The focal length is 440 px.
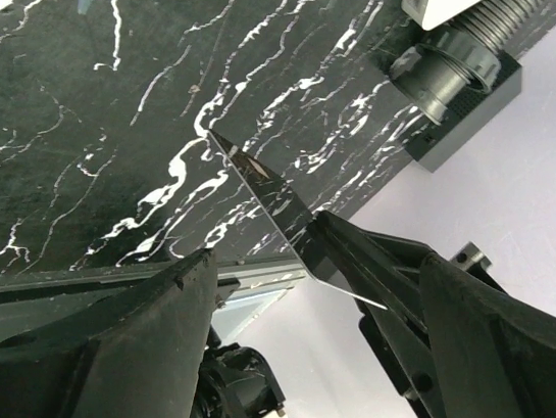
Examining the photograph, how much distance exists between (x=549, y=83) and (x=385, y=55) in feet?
1.124

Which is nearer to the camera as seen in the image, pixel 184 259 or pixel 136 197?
pixel 184 259

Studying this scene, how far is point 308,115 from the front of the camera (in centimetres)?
34.3

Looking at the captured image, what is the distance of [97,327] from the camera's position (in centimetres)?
8.6

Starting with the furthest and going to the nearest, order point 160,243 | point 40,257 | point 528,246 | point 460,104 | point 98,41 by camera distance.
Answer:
point 528,246
point 460,104
point 160,243
point 40,257
point 98,41

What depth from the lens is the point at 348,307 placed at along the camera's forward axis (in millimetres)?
680

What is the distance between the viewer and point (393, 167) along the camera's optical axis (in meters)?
0.571

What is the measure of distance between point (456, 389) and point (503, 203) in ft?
1.748

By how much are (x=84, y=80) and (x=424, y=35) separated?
0.253 m

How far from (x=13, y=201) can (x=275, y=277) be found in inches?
17.20

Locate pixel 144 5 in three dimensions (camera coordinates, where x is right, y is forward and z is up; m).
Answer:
(-0.056, 0.193, 0.086)

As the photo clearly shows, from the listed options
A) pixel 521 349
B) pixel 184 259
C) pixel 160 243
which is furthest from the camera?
pixel 160 243

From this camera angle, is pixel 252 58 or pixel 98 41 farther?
pixel 252 58

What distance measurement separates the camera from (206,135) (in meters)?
0.289

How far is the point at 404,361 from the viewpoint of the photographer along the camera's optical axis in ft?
0.600

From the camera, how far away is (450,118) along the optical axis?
507mm

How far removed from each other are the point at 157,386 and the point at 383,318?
4.37 inches

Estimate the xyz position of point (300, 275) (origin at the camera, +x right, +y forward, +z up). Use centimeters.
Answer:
(3.8, 71.9, -10.8)

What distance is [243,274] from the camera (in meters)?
0.551

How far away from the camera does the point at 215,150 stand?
30.8 cm

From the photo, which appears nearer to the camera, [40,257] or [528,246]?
[40,257]

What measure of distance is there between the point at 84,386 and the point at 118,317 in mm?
22

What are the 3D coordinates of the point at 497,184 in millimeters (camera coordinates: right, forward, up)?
(298, 571, 33)
